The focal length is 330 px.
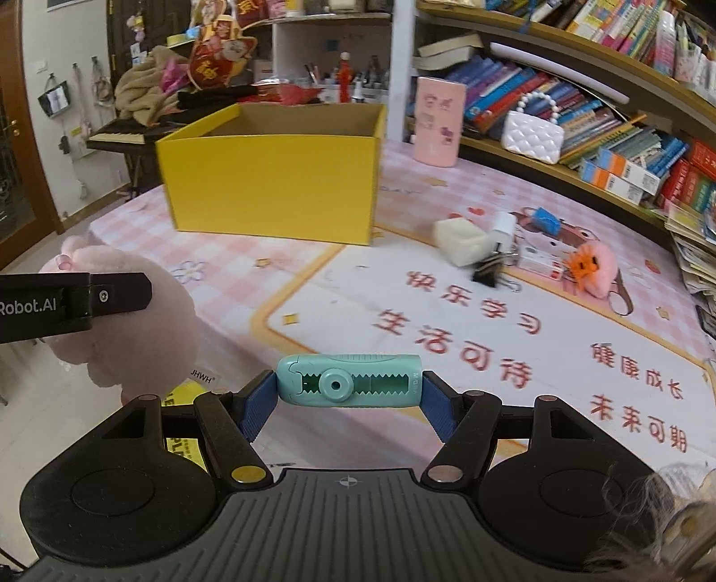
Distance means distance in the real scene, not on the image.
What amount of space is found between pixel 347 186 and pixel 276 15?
0.819m

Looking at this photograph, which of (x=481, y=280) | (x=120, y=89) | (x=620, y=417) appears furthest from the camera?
(x=120, y=89)

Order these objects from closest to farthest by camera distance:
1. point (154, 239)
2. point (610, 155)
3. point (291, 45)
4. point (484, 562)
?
point (484, 562) < point (154, 239) < point (610, 155) < point (291, 45)

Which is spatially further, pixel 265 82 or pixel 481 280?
pixel 265 82

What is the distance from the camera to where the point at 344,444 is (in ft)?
0.718

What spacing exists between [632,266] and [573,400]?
325 millimetres

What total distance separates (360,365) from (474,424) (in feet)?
0.200

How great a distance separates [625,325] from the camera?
27.4cm

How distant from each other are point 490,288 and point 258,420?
0.882 feet

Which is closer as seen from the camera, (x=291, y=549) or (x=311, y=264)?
(x=291, y=549)

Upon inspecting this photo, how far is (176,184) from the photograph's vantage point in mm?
322

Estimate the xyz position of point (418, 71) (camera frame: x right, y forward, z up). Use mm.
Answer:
(156, 596, 495)

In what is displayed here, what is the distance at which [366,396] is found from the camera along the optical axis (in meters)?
0.129

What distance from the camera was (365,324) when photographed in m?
0.267

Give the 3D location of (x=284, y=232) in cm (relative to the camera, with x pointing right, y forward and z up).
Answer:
(-6.7, 34.9, 7.1)

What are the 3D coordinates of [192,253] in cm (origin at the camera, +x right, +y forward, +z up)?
(-16.7, 33.3, 4.9)

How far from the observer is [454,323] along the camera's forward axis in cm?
27.1

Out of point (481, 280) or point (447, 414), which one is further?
point (481, 280)

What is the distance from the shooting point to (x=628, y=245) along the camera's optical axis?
0.416 m

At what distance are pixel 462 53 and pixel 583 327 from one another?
22.93 inches

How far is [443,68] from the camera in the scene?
0.593 metres

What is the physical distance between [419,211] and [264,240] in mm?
201

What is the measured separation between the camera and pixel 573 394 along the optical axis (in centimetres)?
21.5
